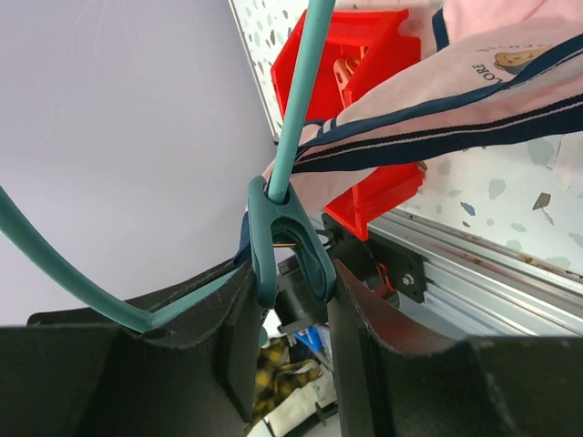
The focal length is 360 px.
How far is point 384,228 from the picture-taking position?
439 mm

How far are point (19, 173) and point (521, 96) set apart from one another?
62.1 cm

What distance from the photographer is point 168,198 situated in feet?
2.066

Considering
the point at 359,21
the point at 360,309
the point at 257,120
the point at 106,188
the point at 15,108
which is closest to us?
the point at 360,309

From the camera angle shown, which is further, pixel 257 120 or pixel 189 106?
pixel 257 120

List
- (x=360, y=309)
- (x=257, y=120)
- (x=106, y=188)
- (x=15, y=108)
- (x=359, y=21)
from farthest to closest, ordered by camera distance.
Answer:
(x=257, y=120), (x=106, y=188), (x=15, y=108), (x=359, y=21), (x=360, y=309)

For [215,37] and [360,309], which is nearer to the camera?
[360,309]

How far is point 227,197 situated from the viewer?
0.681 m

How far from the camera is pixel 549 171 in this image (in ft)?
0.763

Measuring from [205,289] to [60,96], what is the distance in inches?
20.00

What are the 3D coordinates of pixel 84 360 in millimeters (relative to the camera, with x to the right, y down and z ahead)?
(-20, 12, 32)

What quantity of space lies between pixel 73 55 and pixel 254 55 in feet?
0.849

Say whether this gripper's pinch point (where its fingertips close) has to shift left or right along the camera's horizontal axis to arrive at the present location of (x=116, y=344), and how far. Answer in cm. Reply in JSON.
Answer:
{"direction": "left", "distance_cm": 1.6}

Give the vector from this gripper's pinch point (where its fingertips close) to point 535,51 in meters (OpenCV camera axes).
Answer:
(0.115, -0.101, 0.021)

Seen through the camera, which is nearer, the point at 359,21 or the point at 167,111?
the point at 359,21

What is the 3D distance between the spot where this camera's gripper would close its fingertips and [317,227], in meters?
0.472

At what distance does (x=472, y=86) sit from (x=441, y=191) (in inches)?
7.04

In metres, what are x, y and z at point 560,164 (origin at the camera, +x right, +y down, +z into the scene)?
(0.166, -0.038, 0.225)

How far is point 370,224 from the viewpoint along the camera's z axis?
1.508ft

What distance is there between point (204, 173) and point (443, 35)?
1.601 feet

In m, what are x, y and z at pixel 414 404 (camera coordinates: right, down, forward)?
(0.010, 0.015, 0.030)

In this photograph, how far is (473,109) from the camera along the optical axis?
157 millimetres

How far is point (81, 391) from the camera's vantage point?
3.1 cm

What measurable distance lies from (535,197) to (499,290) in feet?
0.356

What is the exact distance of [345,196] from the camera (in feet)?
1.211

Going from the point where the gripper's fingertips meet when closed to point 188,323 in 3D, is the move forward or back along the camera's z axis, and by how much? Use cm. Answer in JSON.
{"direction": "back", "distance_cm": 7.1}

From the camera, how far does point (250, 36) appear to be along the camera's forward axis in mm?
512
